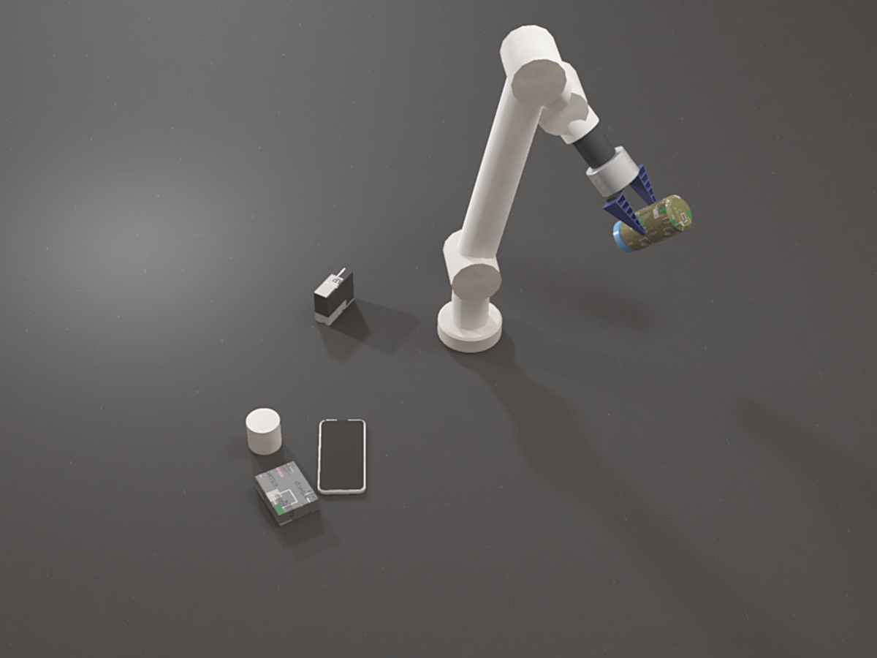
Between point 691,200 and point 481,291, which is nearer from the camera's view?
point 481,291

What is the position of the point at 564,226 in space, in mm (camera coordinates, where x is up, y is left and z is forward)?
(196, -241, 2784)

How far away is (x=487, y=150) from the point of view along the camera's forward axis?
2.300m

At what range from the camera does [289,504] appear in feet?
7.349

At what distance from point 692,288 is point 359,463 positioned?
2.418 feet

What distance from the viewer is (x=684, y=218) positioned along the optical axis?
7.906 ft

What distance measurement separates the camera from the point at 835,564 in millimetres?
2204

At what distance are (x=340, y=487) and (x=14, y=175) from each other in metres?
1.054

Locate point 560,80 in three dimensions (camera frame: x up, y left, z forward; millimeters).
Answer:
(371, -183, 2171)

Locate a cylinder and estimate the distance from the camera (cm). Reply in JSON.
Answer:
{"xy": [264, 431], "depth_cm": 231.5}

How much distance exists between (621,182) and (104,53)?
4.463ft

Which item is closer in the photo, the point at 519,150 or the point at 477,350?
the point at 519,150

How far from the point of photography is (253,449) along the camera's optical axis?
2.347m

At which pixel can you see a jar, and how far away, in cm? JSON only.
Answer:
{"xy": [655, 224], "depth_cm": 241.3}

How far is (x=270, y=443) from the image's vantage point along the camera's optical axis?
2.334 metres

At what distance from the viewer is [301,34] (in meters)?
3.264

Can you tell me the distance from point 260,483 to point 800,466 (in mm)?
865

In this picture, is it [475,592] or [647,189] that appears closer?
[475,592]

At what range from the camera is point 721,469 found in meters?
2.341
